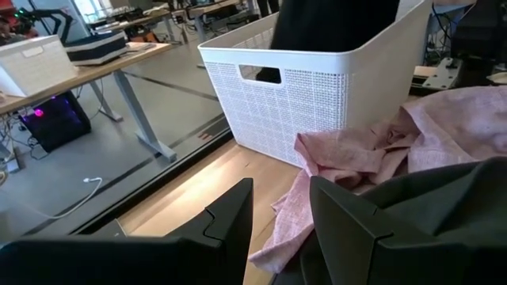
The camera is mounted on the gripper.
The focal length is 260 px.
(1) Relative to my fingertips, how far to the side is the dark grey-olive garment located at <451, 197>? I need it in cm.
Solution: right: 16.2 centimetres
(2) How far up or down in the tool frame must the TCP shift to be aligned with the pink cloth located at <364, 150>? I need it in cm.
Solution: down: 6.8 centimetres
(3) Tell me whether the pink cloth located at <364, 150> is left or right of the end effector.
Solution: right
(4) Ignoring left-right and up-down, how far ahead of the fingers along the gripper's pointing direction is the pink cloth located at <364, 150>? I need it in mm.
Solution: approximately 221 millimetres
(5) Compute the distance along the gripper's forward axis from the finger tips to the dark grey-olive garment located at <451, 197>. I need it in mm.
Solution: approximately 98 millimetres
